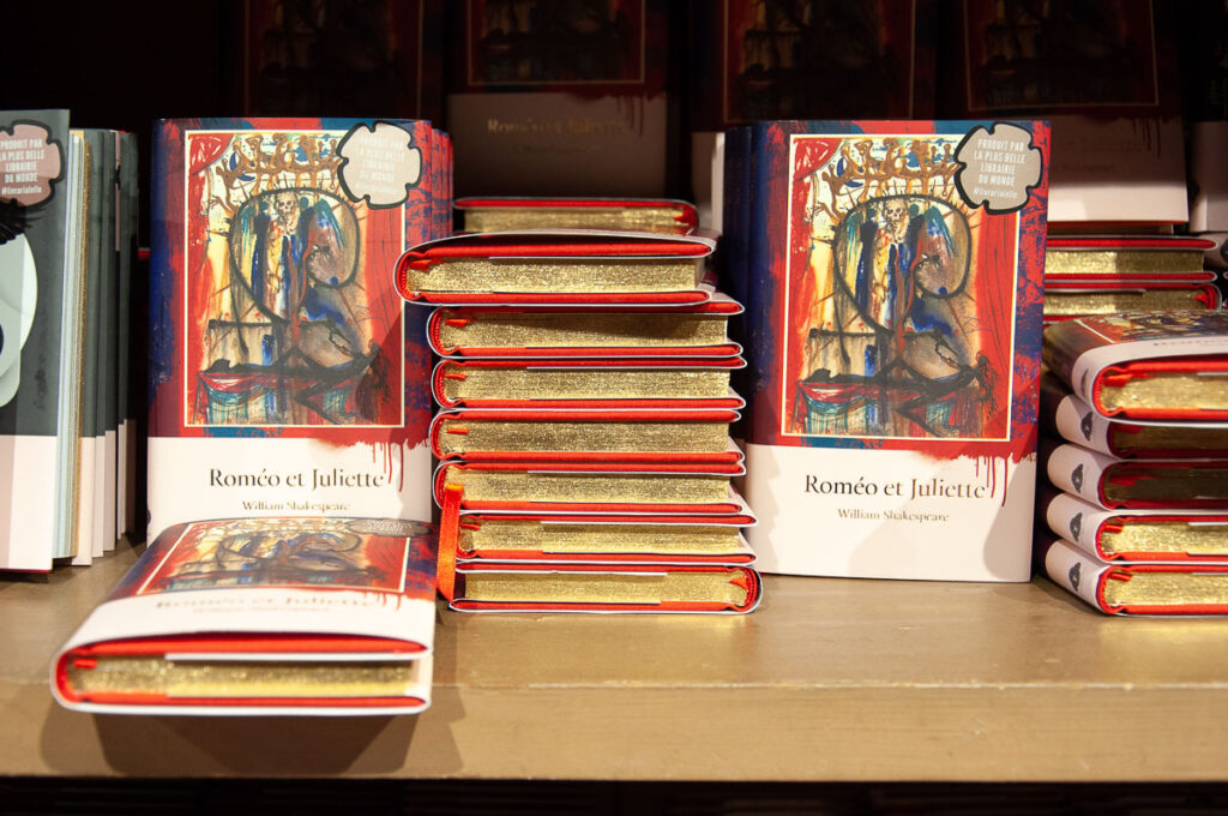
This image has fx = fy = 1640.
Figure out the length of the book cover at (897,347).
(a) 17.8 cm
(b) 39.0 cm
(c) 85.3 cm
a
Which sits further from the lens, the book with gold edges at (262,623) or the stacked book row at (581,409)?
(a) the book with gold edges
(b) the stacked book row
b
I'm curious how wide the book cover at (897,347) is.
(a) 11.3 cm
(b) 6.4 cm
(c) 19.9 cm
a
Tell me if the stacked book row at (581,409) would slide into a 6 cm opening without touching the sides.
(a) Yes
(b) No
b
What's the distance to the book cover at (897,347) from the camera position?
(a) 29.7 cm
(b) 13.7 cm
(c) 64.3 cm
c
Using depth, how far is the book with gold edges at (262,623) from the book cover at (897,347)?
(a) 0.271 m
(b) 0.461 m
a
